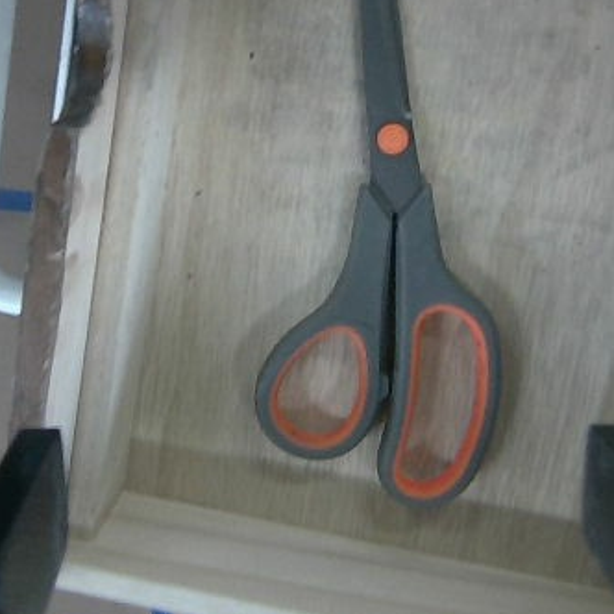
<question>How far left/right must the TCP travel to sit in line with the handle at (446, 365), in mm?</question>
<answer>Right 48 millimetres</answer>
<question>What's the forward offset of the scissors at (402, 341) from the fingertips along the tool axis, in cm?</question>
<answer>10.3 centimetres</answer>
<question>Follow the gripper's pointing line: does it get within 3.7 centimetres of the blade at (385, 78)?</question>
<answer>No</answer>
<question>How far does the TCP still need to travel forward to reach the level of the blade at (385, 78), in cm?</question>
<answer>11.1 centimetres</answer>
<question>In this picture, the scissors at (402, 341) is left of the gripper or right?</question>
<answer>Right</answer>
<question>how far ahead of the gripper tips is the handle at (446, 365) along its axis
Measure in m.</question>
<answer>0.108 metres</answer>
